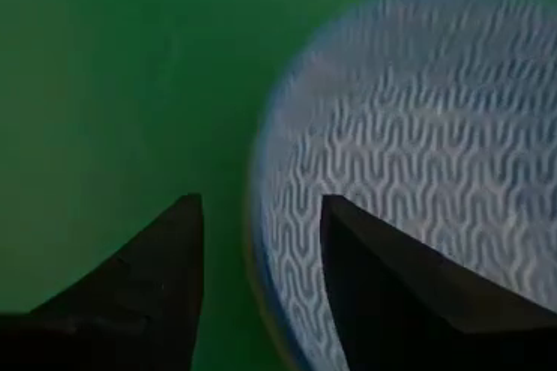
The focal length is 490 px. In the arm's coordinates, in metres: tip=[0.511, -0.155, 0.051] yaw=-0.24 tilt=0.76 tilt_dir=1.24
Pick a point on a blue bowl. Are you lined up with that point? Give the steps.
Blue bowl: pixel (463, 113)
Going straight down, the gripper lands at: (235, 247)
Gap right in the picture ~ 0.071 m
Gap up in the picture ~ 0.041 m
Picture right, in the arm's axes = (cos(yaw), sin(yaw)) = (cos(-0.24), sin(-0.24)) = (0.971, -0.238)
Picture up, in the arm's axes = (-sin(yaw), cos(yaw)) = (0.238, 0.971)
Move = gap right * picture right + gap up * picture up = 0.071 * (0.971, -0.238) + 0.041 * (0.238, 0.971) = (0.079, 0.023) m
Goal = tip + move = (0.511, -0.155) + (0.079, 0.023) = (0.590, -0.132) m
Distance to move = sqrt(0.079**2 + 0.023**2) = 0.082 m
Lined up (within 0.02 m)? 0.082 >= 0.02, so no
